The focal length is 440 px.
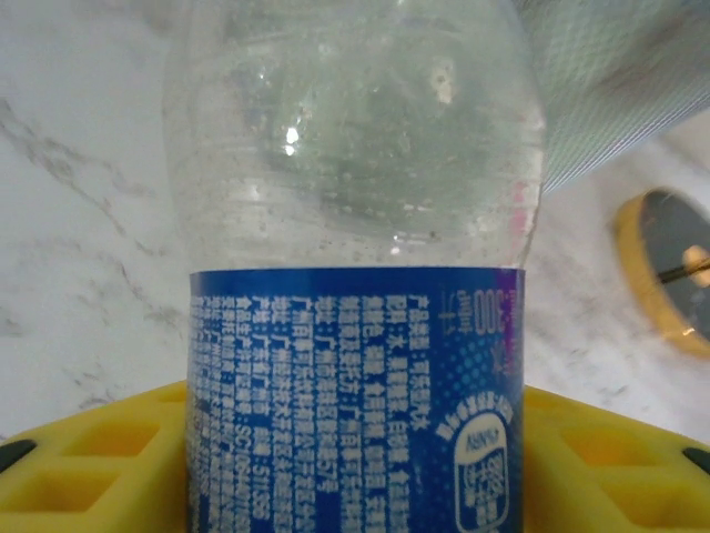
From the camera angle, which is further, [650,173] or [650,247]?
[650,173]

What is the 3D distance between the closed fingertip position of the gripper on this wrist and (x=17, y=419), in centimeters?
14.1

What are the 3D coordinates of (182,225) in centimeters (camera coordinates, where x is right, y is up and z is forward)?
(-8.3, 1.9, 20.9)

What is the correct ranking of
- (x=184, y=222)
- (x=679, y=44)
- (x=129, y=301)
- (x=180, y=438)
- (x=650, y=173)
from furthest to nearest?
(x=650, y=173), (x=184, y=222), (x=129, y=301), (x=679, y=44), (x=180, y=438)

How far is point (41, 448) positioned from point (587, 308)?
33.3 centimetres

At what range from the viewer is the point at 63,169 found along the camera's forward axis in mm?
197

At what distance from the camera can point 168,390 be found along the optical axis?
0.08 metres

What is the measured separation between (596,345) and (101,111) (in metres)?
0.34

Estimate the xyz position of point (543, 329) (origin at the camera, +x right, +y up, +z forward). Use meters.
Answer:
(0.127, -0.043, 0.290)

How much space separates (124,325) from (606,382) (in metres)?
0.30

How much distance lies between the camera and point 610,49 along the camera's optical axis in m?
0.13

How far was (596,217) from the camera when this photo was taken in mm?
365

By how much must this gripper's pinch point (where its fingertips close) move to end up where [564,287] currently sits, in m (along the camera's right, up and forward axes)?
(0.152, 0.013, 0.219)

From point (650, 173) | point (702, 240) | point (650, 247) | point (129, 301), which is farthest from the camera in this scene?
point (650, 173)

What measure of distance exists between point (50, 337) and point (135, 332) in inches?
1.21

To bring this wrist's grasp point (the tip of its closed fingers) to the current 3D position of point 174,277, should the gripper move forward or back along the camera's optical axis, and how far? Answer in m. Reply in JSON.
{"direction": "forward", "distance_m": 0.105}

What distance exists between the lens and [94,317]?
0.18 metres

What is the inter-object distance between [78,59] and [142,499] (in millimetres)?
239

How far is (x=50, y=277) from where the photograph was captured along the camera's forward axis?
0.587 feet

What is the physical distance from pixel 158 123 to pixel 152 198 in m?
0.04

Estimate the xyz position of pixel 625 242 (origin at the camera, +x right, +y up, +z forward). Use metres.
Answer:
(0.223, 0.018, 0.353)

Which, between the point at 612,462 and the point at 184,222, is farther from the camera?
the point at 184,222

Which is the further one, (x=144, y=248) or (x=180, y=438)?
(x=144, y=248)

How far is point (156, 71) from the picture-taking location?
0.24 m

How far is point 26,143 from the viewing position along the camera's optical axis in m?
0.19

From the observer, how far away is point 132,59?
0.766ft

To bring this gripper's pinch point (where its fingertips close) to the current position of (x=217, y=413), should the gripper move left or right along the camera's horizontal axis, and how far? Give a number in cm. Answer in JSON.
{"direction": "left", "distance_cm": 1.8}
